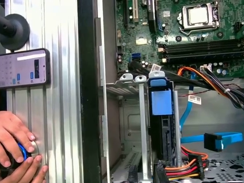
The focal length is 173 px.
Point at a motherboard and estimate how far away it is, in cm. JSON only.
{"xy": [188, 24], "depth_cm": 31.8}
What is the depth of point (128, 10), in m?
0.337
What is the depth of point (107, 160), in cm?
18.4
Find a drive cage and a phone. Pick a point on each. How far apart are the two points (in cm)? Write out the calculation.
Drive cage: at (143, 129), depth ≈ 19.2 cm
Phone: at (23, 68), depth ≈ 37.5 cm
Difference across the image ≈ 27.8 cm
Depth difference = 37.5 - 19.2 = 18.3 cm
Total distance = √(difference across the image² + depth difference²) = √(27.8² + 18.3²) = 33.3 cm
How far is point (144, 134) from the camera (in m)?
0.192
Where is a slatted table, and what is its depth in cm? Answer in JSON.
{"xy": [62, 85], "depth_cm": 37.4}
